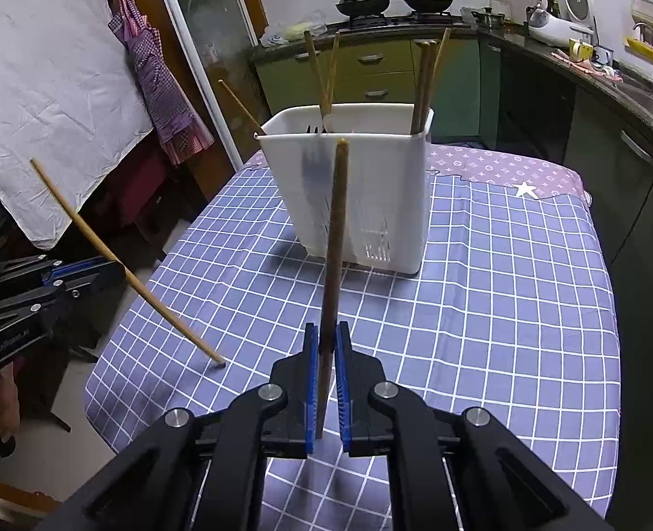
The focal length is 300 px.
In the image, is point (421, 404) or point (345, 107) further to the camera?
point (345, 107)

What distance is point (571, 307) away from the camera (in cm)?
22.2

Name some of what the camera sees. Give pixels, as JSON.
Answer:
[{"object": "darker chopstick", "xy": [336, 243]}]

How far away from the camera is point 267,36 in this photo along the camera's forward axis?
139.4cm

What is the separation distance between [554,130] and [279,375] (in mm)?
1163

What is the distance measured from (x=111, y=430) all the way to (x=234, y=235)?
30.9 centimetres

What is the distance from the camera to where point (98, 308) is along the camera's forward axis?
1.423 metres

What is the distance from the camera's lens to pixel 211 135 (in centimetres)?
118.6

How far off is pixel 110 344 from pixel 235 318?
20.4 cm

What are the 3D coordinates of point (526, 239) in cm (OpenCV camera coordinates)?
(23.1, -2.9, 28.6)

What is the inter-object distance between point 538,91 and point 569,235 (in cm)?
91.7

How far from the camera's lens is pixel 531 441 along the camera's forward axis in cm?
16.3

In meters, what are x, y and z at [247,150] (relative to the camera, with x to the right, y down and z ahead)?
(-0.390, -0.566, 1.361)

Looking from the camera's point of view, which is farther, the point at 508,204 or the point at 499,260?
the point at 508,204

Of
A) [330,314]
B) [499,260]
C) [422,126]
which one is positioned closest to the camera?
[330,314]

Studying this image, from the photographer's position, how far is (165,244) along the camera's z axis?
1.640 meters

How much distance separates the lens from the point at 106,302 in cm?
144.4

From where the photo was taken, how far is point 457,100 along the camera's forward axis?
1403 millimetres
